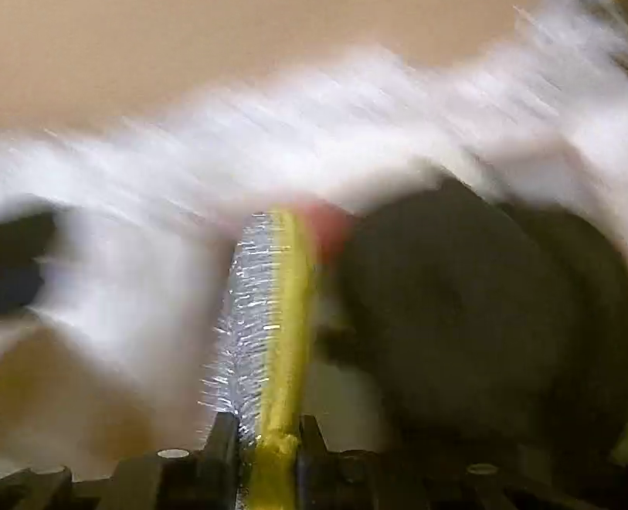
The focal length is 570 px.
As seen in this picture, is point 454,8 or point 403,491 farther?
point 454,8

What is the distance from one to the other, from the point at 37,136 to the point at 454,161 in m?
0.26

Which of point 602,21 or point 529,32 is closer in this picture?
point 602,21

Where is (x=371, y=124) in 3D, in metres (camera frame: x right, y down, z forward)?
(0.033, -0.075, 0.326)

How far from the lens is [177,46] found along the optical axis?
314mm

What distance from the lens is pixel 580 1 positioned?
0.820ft

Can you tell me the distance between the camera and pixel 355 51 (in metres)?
0.32

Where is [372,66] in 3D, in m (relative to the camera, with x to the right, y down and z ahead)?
(0.035, -0.110, 0.324)

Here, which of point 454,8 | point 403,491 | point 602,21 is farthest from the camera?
point 454,8

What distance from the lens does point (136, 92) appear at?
332mm

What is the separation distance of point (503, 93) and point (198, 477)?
26.9 centimetres

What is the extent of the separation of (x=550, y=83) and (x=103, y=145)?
0.27 metres

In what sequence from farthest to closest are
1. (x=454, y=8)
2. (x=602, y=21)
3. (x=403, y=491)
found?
(x=454, y=8), (x=602, y=21), (x=403, y=491)

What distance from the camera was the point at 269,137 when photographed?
34.1 cm

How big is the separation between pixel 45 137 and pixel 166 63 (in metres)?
0.10

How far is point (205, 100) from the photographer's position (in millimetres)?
339

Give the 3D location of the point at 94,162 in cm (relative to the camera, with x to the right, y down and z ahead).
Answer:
(-13.7, -6.0, 34.1)

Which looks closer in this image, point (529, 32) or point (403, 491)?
point (403, 491)

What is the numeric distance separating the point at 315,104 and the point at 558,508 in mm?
295

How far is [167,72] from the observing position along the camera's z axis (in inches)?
12.78

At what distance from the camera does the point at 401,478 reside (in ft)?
0.28

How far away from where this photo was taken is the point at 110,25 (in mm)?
302

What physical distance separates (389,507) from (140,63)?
309 millimetres
